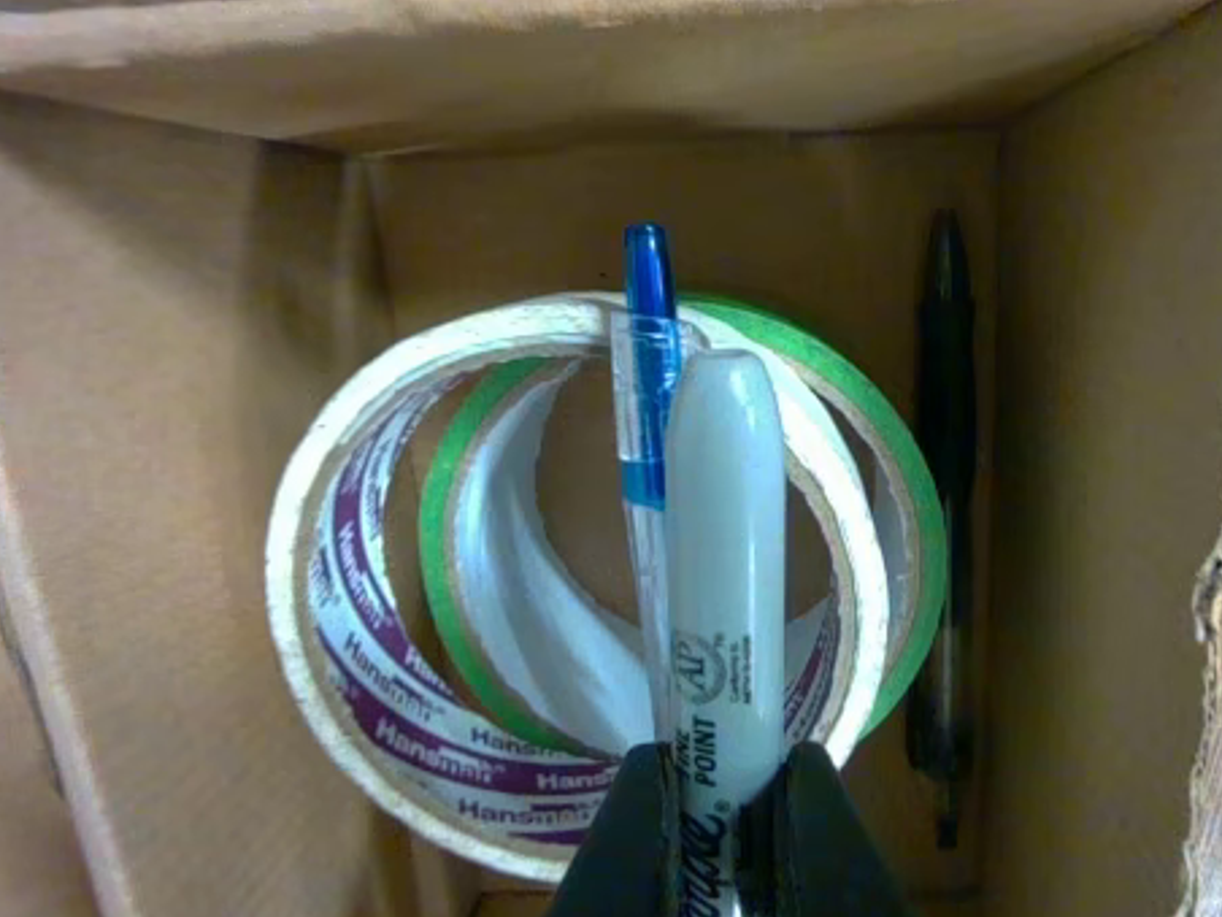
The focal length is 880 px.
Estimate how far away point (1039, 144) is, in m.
0.150
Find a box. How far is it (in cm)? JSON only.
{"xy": [312, 169], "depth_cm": 16.1}
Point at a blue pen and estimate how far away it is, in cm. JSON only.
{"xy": [642, 334], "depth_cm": 10.5}
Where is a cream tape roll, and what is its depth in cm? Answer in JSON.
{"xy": [498, 793], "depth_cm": 14.2}
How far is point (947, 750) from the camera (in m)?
0.204
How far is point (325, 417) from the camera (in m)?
0.118
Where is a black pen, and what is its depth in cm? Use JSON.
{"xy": [947, 301], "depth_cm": 17.6}
